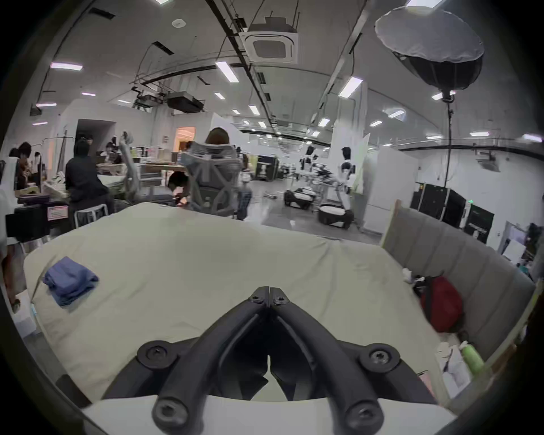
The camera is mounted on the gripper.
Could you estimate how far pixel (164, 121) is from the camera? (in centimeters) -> 531
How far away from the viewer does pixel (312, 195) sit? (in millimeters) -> 4027
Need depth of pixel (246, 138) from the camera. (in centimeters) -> 715
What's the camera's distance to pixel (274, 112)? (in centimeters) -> 702
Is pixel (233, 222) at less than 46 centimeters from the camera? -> no
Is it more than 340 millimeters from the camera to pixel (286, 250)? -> yes
